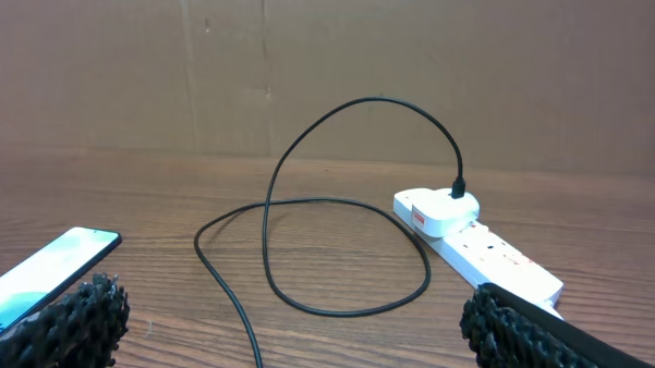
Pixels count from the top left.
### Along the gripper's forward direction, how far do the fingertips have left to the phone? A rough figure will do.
204 millimeters

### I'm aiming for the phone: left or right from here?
left

